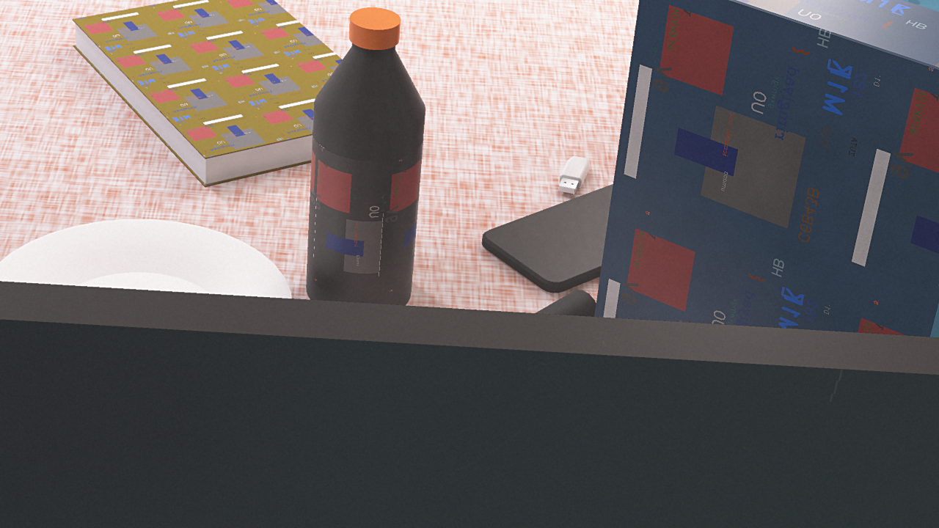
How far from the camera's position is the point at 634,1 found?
5.381 feet

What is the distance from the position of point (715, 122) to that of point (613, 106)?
0.513 m

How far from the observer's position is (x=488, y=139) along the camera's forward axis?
1417 mm

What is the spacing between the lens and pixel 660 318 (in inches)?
40.90

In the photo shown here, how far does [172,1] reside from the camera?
1.514 metres

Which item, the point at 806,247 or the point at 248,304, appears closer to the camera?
the point at 248,304

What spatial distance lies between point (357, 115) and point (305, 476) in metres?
0.558

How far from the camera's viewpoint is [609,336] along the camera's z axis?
1.920 ft

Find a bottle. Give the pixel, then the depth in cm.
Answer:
(365, 170), 115.1 cm

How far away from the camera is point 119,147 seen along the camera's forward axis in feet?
4.475

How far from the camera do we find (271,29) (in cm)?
148.7

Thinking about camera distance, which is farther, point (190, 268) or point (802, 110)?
point (190, 268)

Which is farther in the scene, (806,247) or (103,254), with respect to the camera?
(103,254)

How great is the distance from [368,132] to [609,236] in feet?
0.591

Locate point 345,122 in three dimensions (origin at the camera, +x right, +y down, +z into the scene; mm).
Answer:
(-73, -83, 1139)

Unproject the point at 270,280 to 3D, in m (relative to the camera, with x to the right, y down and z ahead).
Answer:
(-0.124, 0.010, 1.208)

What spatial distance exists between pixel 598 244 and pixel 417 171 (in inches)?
6.72

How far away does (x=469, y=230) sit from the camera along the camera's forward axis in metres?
1.308
